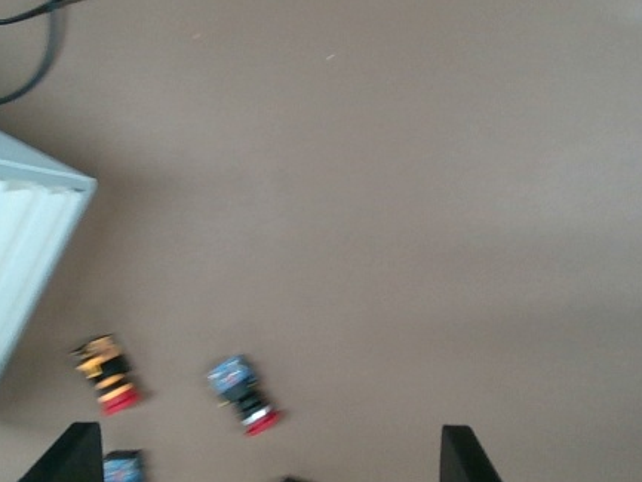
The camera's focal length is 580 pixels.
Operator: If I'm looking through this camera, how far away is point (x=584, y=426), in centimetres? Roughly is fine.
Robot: 58
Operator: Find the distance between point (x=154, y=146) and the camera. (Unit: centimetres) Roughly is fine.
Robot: 58
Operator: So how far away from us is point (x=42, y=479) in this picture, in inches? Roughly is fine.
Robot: 5
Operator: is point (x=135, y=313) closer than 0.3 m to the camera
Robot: no
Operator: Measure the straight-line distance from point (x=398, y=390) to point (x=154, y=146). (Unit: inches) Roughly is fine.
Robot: 14
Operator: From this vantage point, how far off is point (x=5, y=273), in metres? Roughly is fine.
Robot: 0.52
